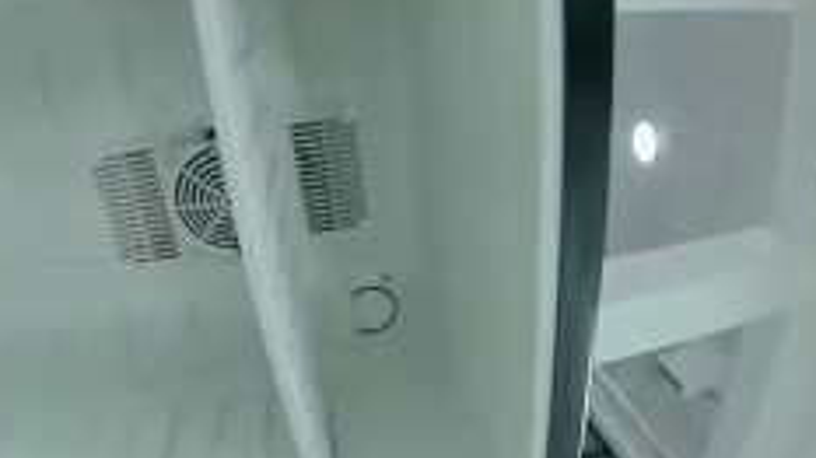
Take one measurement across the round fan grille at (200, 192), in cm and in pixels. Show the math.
Actual size ≈ 6.8 cm
Endpoints: (194, 156), (210, 246)
Size in the image = √((210 - 194)² + (246 - 156)²) = 91 px
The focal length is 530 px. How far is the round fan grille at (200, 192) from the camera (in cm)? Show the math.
Distance = focal length · actual size / size in the image = 530 · 6.8 / 91 = 39.6 cm
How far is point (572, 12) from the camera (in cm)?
16.4
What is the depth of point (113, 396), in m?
0.414
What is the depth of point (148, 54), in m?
0.320
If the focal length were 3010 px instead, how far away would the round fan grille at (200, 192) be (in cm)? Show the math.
Distance = focal length · actual size / size in the image = 3010 · 6.8 / 91 = 224.9 cm
